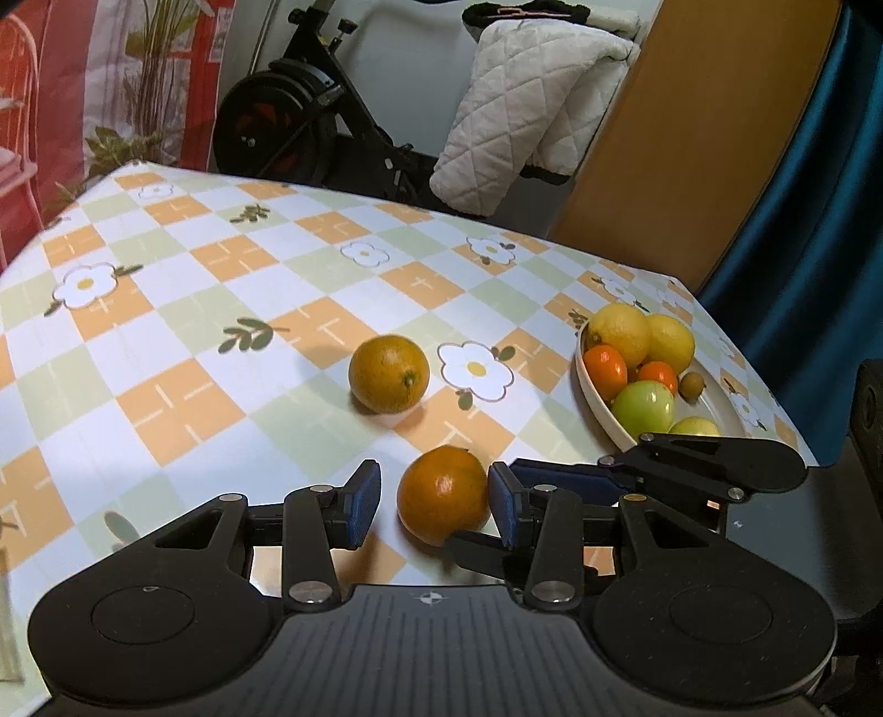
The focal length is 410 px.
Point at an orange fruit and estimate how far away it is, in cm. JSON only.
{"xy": [442, 488], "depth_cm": 15.4}
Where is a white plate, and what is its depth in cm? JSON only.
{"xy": [716, 407], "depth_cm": 33.2}
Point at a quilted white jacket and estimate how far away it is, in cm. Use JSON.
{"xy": [535, 103], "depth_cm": 65.4}
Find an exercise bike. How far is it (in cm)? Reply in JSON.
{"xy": [277, 118], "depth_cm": 95.6}
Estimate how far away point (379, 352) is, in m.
0.208
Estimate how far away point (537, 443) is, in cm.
25.3
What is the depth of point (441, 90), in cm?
106.9
